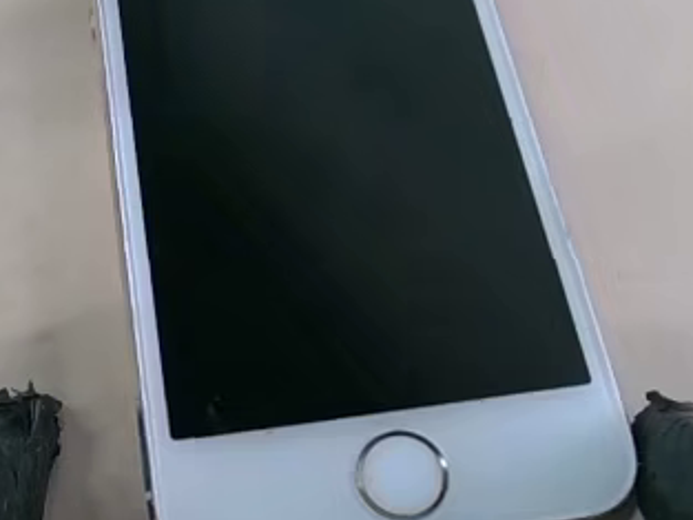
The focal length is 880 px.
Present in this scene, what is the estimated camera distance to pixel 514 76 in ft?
0.415

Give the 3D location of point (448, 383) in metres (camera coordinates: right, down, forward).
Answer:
(0.012, 0.014, 0.101)

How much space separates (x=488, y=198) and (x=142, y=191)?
0.143ft

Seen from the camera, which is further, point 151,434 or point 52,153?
point 52,153

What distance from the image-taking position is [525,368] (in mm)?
104

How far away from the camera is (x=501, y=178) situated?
11.7cm

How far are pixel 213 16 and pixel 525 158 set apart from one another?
47mm

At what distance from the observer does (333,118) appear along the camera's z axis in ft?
0.388

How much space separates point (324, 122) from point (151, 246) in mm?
29

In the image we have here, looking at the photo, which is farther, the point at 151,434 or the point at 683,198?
the point at 683,198

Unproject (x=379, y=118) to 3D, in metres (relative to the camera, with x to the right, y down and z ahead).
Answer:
(0.004, -0.018, 0.119)

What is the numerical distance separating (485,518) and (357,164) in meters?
0.047

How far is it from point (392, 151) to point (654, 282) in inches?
1.53

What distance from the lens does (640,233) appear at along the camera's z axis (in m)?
0.125

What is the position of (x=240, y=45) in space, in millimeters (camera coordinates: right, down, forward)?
(-15, -29, 122)

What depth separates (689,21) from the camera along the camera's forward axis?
0.483 feet

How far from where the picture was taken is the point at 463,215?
11.4cm

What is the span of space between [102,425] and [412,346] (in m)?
0.038

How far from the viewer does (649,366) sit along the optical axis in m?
0.114

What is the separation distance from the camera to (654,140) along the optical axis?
0.438 ft
